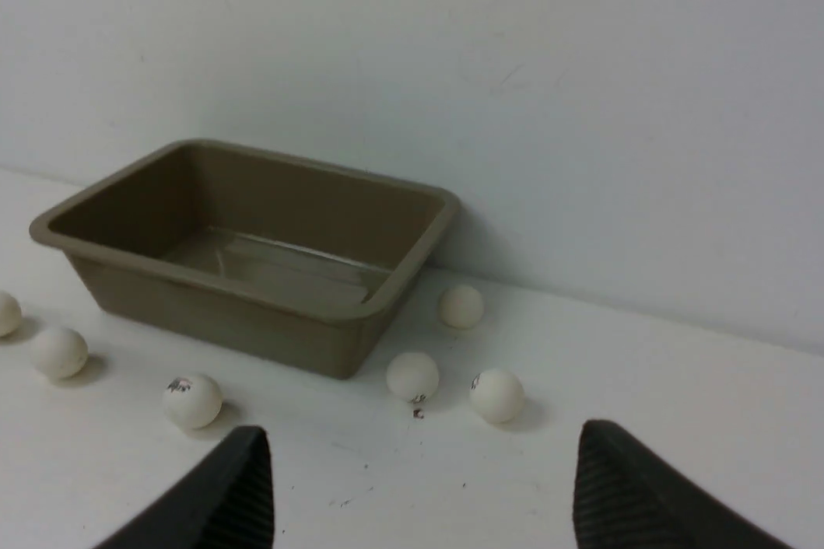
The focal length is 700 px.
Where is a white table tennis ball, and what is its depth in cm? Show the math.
Location: (497, 389)
Edge pixels: (470, 396), (524, 396)
Size in pixels = 524 - 470 = 54 px
Physical size ≈ 3.9 cm
Distance = focal length · physical size / size in pixels = 700 · 3.9 / 54 = 50.6 cm
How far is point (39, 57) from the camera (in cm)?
74.5
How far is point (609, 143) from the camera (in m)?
0.585
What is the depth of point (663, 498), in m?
0.088
